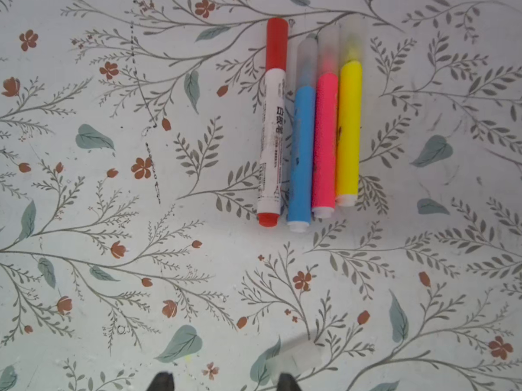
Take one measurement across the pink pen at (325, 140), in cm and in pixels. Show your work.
True size: about 14.3 cm
Edges: (322, 218), (330, 25)
Size in pixels = sqrt((330 - 322)^2 + (218 - 25)^2) = 193 px
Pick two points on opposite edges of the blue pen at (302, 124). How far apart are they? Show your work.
True size: about 14.4 cm
Edges: (298, 232), (306, 37)
Size in pixels = sqrt((306 - 298)^2 + (232 - 37)^2) = 195 px
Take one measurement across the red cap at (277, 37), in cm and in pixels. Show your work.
True size: about 3.6 cm
Edges: (276, 68), (278, 17)
Size in pixels = sqrt((278 - 276)^2 + (68 - 17)^2) = 51 px
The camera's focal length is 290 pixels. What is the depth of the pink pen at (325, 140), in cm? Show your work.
Depth = focal length * true size / size in pixels = 290 * 14.3 / 193 = 21.5 cm
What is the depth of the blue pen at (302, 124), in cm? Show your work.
Depth = focal length * true size / size in pixels = 290 * 14.4 / 195 = 21.4 cm
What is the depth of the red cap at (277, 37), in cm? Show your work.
Depth = focal length * true size / size in pixels = 290 * 3.6 / 51 = 20.5 cm
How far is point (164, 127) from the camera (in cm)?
22.5
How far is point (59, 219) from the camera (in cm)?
22.0
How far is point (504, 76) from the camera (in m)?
0.219
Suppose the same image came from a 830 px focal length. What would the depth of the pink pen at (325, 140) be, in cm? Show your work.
Depth = focal length * true size / size in pixels = 830 * 14.3 / 193 = 61.5 cm
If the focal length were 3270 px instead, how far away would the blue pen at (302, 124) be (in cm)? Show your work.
Depth = focal length * true size / size in pixels = 3270 * 14.4 / 195 = 241.5 cm
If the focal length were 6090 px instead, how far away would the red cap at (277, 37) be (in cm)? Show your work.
Depth = focal length * true size / size in pixels = 6090 * 3.6 / 51 = 429.9 cm
